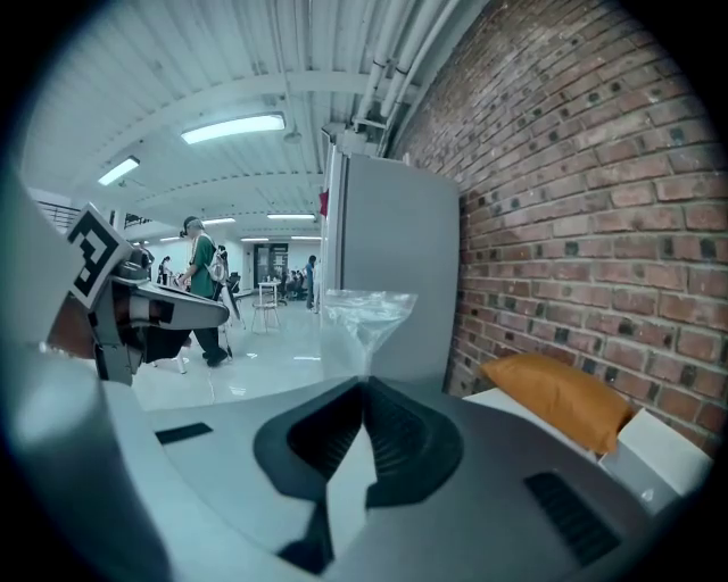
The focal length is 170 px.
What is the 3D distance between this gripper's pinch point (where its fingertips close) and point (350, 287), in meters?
0.483

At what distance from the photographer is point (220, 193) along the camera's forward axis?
2.753 meters

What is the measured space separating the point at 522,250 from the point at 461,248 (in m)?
0.320

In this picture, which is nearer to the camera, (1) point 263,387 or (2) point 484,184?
(2) point 484,184

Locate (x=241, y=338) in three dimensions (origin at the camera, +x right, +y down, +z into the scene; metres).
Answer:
(-2.000, 0.724, 2.294)

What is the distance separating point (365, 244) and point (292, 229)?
389.7 centimetres

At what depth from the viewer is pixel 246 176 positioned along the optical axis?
2450 mm

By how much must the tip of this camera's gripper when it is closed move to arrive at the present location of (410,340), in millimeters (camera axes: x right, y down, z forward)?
(174, 140, 553)

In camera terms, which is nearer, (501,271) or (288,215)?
(501,271)

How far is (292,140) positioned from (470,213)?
6.278ft

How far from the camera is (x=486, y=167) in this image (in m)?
0.536

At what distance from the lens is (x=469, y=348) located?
67.5 cm

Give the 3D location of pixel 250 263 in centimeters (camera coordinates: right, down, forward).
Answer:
(-295.8, -74.1, 378.0)

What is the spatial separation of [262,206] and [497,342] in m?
4.920

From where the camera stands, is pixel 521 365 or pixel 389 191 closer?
pixel 521 365

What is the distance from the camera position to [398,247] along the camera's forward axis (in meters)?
0.605

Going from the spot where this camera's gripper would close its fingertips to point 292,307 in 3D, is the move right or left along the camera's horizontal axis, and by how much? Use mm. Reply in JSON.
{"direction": "left", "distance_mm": 1790}

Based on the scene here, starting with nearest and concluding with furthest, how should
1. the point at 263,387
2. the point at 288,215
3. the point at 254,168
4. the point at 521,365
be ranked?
the point at 521,365, the point at 263,387, the point at 254,168, the point at 288,215

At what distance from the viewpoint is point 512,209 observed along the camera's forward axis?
456mm

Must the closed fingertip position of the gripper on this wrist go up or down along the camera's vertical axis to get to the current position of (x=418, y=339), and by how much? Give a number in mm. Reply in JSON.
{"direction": "down", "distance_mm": 139}

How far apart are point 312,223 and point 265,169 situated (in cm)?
159.4

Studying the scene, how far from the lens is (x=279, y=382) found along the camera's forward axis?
143.0 centimetres

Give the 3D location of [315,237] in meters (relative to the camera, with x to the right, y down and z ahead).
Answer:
(-1.276, -1.349, 3.936)

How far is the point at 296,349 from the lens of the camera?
2155mm

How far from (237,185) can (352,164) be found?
3559 millimetres

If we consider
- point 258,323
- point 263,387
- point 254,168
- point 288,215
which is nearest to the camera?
point 263,387

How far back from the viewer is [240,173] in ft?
7.620
